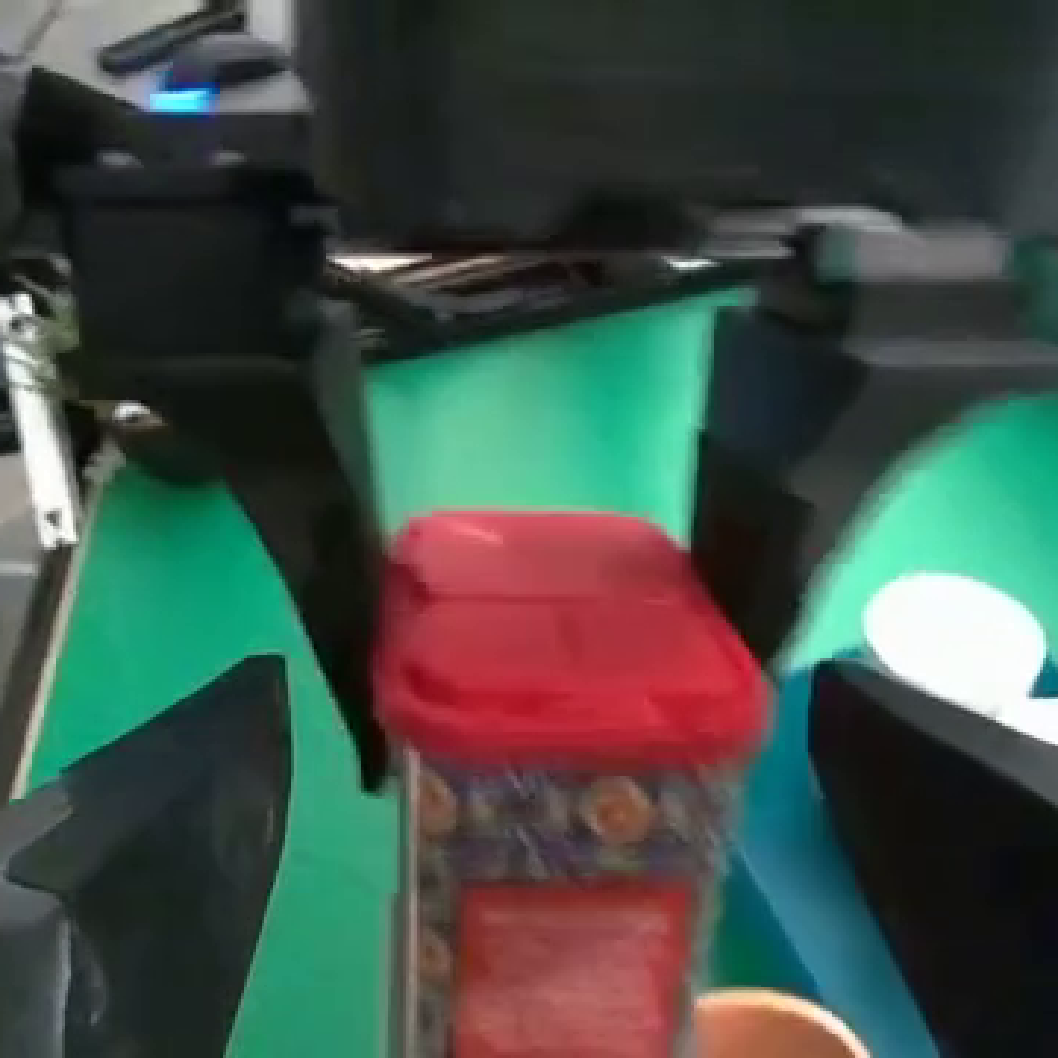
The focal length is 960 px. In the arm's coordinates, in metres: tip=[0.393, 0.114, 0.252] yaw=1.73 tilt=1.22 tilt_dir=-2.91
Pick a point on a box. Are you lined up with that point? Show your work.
Box: at (551, 771)
Going straight down, the gripper lands at: (558, 702)
Error right in the image: about -0.002 m
Error up in the image: about -0.006 m
Image right, in the arm's axes = (cos(yaw), sin(yaw)) = (cos(1.73), sin(1.73)) = (-0.159, 0.987)
Image up, in the arm's axes = (-sin(yaw), cos(yaw)) = (-0.987, -0.159)
Move = error right * image right + error up * image up = -0.002 * (-0.159, 0.987) + (-0.006) * (-0.987, -0.159) = (0.006, -0.001) m
New position = tip + move = (0.393, 0.114) + (0.006, -0.001) = (0.399, 0.113) m
Length of the move = sqrt(0.006^2 + (-0.001)^2) = 0.006 m
Lined up (within 0.02 m)? 0.006 < 0.02, so yes
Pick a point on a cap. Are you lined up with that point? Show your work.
Cap: at (559, 662)
Going straight down, the gripper lands at: (558, 702)
Error right in the image: about 0.001 m
Error up in the image: about 0.007 m
Image right, in the arm's axes = (cos(yaw), sin(yaw)) = (cos(1.73), sin(1.73)) = (-0.159, 0.987)
Image up, in the arm's axes = (-sin(yaw), cos(yaw)) = (-0.987, -0.159)
Move = error right * image right + error up * image up = 0.001 * (-0.159, 0.987) + 0.007 * (-0.987, -0.159) = (-0.007, 0.000) m
New position = tip + move = (0.393, 0.114) + (-0.007, 0.000) = (0.386, 0.114) m
Length of the move = sqrt((-0.007)^2 + 0.000^2) = 0.007 m
Lined up (within 0.02 m)? 0.007 < 0.02, so yes
